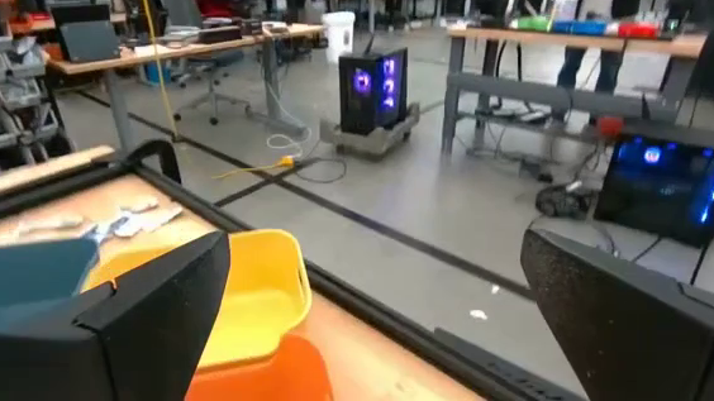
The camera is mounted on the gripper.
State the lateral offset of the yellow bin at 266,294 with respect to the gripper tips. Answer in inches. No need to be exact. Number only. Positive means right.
-4
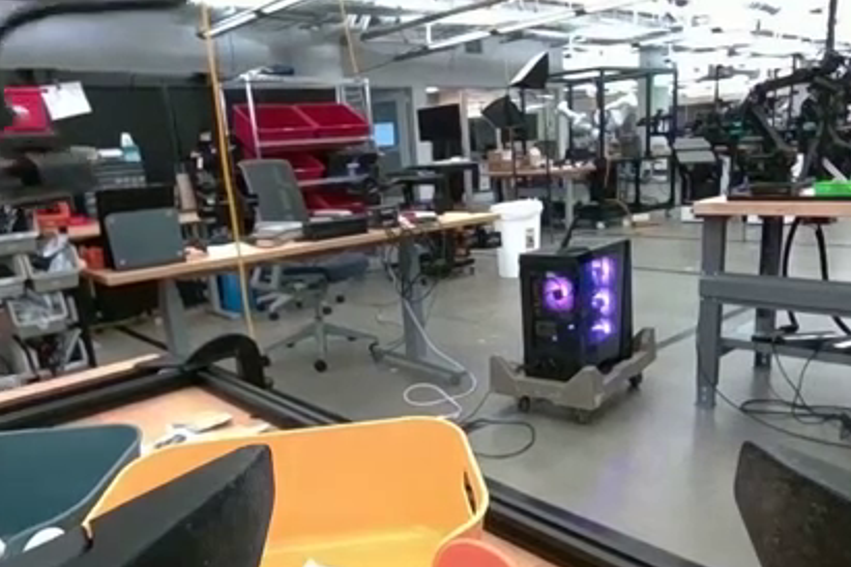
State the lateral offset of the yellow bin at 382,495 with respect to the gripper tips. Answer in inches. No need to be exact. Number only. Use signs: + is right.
-2
